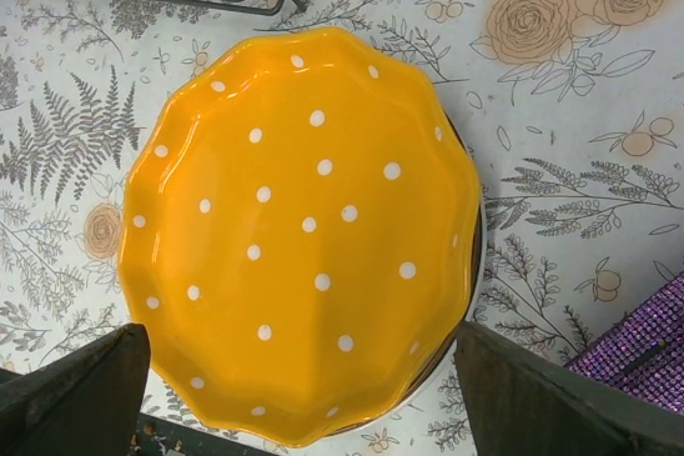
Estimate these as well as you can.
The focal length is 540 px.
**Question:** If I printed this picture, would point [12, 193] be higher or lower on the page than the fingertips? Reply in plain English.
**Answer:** Point [12, 193] is higher in the picture.

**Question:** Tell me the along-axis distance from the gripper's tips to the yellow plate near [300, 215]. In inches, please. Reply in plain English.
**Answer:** Looking down the gripper's axis, the fingertips are behind the yellow plate near [300, 215] by 4.3 in.

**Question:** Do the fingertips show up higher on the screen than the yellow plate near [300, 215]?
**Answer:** No.

